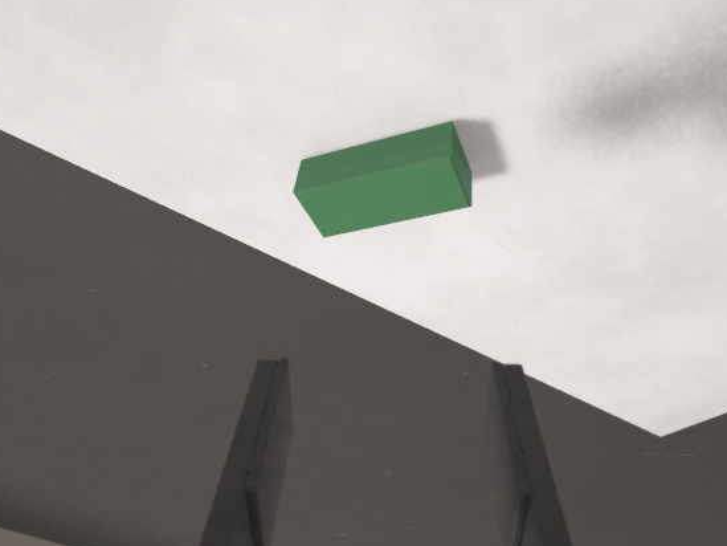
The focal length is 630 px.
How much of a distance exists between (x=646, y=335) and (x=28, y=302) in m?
0.288

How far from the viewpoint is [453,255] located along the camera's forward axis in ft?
0.811

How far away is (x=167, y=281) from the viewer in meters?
0.283

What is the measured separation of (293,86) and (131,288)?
142 mm

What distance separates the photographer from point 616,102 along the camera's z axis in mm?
185

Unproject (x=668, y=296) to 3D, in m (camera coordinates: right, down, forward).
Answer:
(0.125, 0.009, 0.252)

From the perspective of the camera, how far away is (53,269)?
0.285 metres

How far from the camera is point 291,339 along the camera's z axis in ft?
1.017

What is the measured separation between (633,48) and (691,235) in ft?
0.278

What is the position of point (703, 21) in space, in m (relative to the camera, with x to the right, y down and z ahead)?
(0.091, -0.067, 0.163)

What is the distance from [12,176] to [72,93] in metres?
0.055

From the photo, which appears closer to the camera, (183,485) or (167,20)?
(167,20)

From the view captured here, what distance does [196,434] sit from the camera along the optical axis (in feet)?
1.346

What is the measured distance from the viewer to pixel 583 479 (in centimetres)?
40.6

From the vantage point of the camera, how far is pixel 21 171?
238mm
